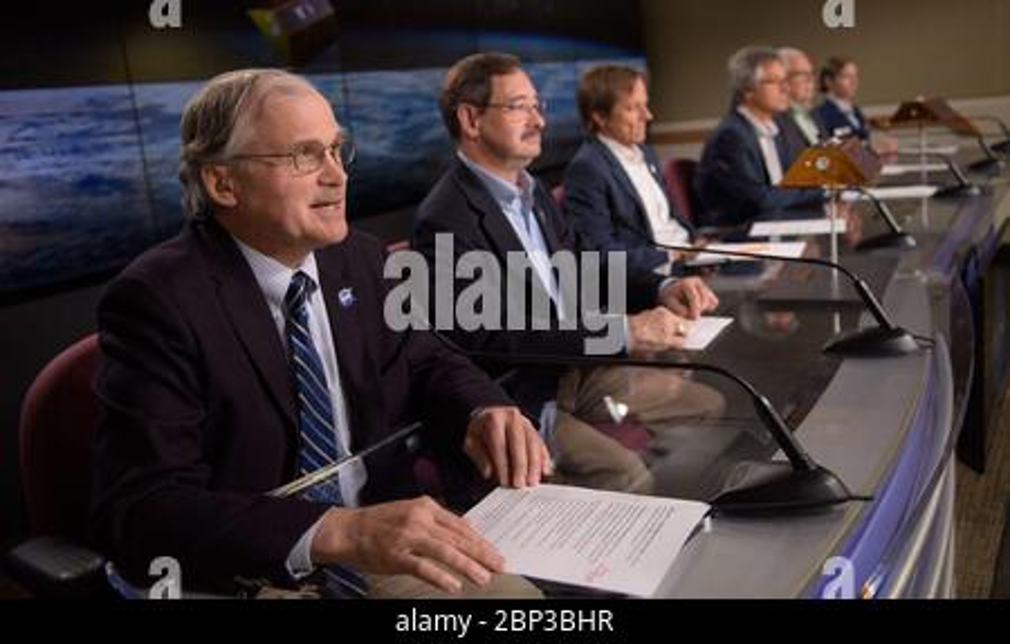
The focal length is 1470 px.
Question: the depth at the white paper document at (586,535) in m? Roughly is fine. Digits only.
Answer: 1.6

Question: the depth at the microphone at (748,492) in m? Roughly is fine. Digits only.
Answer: 1.6

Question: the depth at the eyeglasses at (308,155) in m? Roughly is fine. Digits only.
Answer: 1.9

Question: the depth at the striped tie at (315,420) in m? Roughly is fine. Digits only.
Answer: 1.8

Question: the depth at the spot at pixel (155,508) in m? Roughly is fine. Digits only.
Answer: 1.6

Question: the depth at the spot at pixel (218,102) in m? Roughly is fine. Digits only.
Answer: 1.8

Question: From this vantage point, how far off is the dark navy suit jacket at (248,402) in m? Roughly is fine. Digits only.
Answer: 1.8

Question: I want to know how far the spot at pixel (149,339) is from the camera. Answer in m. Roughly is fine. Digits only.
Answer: 1.7

